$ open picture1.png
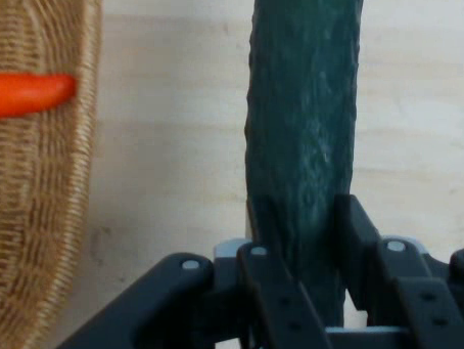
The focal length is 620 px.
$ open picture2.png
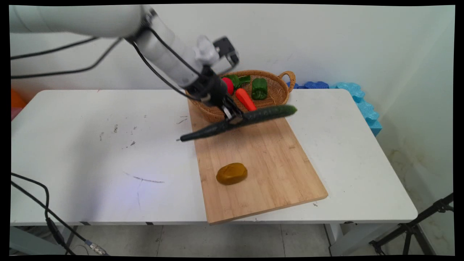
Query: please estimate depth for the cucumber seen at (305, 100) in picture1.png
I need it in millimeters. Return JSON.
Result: {"answer_mm": 178}
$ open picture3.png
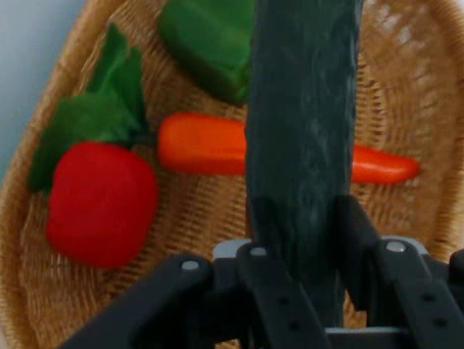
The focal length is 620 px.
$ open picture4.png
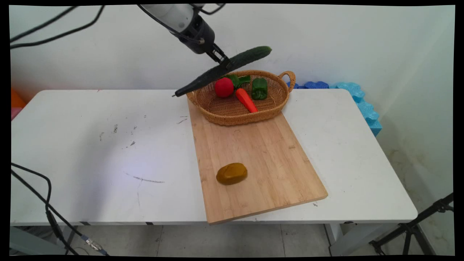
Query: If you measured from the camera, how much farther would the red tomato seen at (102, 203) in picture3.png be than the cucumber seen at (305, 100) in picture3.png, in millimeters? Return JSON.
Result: {"answer_mm": 191}
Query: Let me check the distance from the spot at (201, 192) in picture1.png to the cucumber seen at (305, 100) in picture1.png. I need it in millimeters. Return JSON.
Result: {"answer_mm": 204}
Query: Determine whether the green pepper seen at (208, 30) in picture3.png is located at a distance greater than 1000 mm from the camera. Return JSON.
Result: {"answer": false}
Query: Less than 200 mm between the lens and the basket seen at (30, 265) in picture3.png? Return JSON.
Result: {"answer": false}
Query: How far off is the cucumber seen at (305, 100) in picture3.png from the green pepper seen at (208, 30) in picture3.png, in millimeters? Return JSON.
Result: {"answer_mm": 239}
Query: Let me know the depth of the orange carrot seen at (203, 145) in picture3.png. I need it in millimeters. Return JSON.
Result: {"answer_mm": 404}
